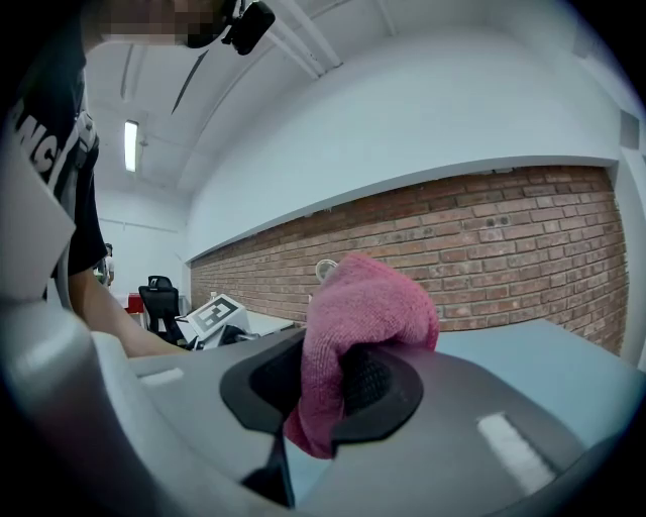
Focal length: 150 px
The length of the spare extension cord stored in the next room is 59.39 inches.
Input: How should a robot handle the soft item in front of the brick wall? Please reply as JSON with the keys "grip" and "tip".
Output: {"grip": "gentle but secure pinch on a thick fold", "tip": "lift it slowly and keep the loose end from snagging"}
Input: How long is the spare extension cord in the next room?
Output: The spare extension cord is 59.39 inches long.
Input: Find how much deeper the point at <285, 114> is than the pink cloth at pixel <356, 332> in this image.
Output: about 1018 millimeters
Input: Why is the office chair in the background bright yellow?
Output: The office chair in the background is actually black, not yellow.
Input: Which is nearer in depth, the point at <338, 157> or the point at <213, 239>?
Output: the point at <338, 157>
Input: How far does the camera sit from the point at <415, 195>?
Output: about 633 millimeters
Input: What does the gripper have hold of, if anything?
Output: A pink cloth
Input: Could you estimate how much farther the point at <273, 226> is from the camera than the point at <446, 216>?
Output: about 511 millimeters
